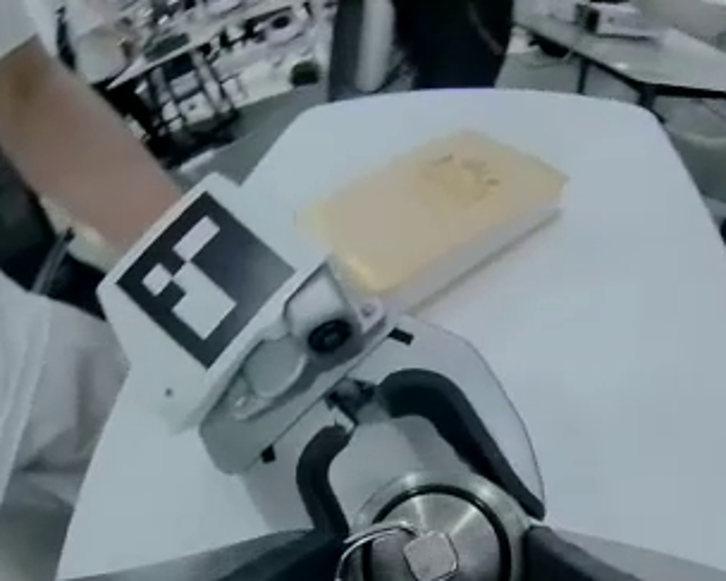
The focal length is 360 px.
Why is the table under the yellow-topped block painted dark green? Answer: The table isn't dark green; it is white.
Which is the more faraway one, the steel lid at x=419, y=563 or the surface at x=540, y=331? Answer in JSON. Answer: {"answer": "surface at x=540, y=331"}
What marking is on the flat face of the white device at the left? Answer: A black square with white blocks
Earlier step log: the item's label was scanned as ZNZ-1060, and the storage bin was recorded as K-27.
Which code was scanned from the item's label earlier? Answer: The label was scanned as ZNZ-1060.
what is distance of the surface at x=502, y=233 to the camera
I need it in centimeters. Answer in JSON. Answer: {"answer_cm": 30.1}
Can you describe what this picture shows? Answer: A view from above a gripper with dark curved fingers shows a white device with a black-and-white marker and a pale yellow-topped block on a white table, with a bare arm at the left and a cluttered room behind.
